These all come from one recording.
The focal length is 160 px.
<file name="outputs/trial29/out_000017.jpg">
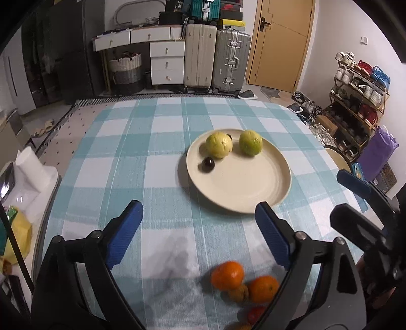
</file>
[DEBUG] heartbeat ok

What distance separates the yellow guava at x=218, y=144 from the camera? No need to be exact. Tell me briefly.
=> Estimated at 12 inches.
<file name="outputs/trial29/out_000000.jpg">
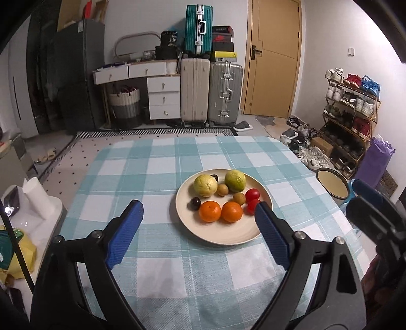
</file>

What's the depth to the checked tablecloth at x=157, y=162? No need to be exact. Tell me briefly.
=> Looks like 19 inches.
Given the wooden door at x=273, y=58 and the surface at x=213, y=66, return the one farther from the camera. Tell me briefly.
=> Looks like the wooden door at x=273, y=58.
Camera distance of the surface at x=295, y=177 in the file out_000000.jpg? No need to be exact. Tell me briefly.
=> Close to 18 inches.
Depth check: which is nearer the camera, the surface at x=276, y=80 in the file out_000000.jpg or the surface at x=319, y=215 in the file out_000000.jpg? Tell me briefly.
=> Looks like the surface at x=319, y=215 in the file out_000000.jpg.
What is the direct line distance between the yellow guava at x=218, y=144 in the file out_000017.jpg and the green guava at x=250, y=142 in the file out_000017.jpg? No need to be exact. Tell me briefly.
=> Approximately 3 inches.
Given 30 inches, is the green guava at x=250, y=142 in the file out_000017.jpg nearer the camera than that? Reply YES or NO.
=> YES
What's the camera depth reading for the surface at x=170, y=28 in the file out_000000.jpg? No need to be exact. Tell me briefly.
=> Roughly 56 inches from the viewpoint.
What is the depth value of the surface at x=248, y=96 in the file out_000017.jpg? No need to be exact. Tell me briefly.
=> 71 inches.
